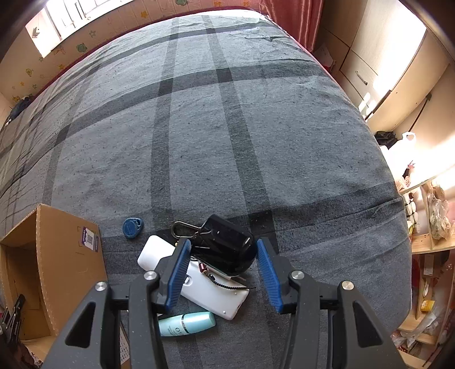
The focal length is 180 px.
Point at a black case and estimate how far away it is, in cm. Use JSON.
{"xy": [227, 245], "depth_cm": 11.7}
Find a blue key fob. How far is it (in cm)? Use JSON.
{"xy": [132, 227], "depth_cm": 20.5}
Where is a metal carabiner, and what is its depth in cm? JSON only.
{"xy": [183, 228], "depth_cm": 20.6}
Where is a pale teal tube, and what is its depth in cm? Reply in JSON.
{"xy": [188, 323], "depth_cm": 15.5}
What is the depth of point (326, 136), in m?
0.22
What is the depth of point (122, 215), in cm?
21.5
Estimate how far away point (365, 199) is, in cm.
18.8
